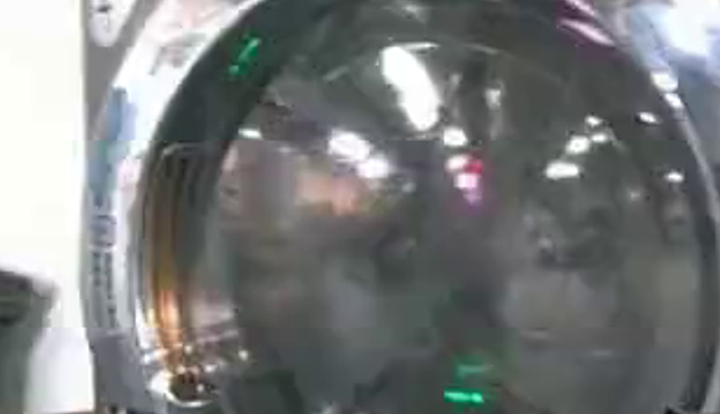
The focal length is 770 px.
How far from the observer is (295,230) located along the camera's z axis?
0.598m

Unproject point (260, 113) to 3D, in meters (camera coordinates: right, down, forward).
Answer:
(-0.071, -0.069, 0.594)

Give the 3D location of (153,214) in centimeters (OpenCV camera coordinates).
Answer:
(-14.9, 0.6, 59.5)

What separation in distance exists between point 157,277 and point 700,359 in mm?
396

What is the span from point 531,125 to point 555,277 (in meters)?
0.104

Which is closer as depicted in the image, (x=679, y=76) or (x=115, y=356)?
(x=679, y=76)

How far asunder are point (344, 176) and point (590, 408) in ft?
0.794

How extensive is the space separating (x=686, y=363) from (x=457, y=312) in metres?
0.162

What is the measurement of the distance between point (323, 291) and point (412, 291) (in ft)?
0.244

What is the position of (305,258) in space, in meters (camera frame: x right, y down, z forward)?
(-0.040, 0.040, 0.597)

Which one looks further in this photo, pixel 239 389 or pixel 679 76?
pixel 239 389

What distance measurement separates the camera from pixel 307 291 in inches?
23.54

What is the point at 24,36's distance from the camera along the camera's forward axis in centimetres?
187.6

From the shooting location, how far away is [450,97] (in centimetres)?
53.4

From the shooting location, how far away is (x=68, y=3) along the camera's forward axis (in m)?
1.804

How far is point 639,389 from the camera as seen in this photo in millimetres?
477

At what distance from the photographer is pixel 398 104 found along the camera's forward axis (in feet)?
1.808

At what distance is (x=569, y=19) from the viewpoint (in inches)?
18.69

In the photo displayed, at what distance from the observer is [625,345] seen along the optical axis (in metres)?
0.481

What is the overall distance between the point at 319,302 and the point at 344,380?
0.203ft
